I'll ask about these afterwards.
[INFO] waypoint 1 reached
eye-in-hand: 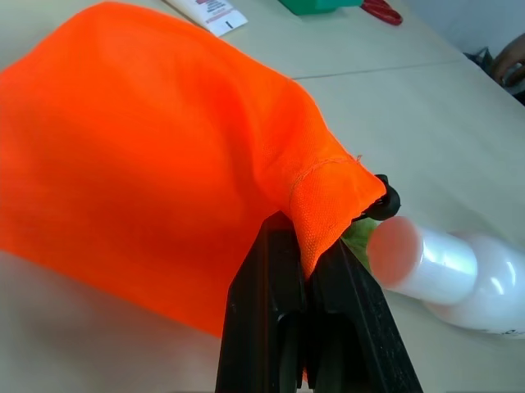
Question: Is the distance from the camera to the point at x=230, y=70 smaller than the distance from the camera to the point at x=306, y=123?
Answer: no

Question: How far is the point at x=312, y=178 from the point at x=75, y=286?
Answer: about 98 millimeters

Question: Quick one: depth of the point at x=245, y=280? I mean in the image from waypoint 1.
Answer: about 64 millimeters

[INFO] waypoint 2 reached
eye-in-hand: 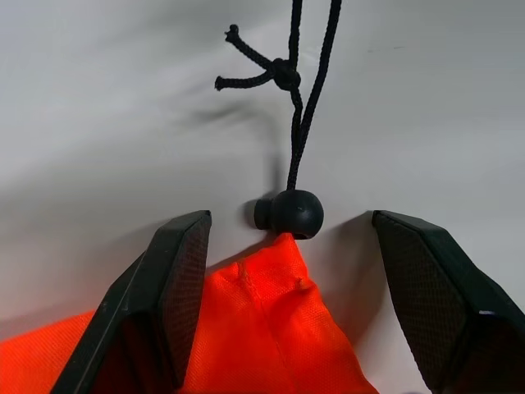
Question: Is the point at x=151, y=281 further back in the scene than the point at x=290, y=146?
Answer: no

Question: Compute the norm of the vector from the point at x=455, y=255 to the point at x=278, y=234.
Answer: about 46 millimeters

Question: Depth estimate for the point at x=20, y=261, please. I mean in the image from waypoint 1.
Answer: about 117 millimeters

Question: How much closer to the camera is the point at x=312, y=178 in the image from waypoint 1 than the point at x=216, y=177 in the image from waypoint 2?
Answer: 28 millimeters

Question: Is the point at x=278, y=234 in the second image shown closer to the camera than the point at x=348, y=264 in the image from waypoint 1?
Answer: no

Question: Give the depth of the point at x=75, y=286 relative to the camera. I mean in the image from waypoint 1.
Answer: about 118 millimeters

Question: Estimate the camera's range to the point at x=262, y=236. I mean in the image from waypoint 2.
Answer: about 98 millimeters

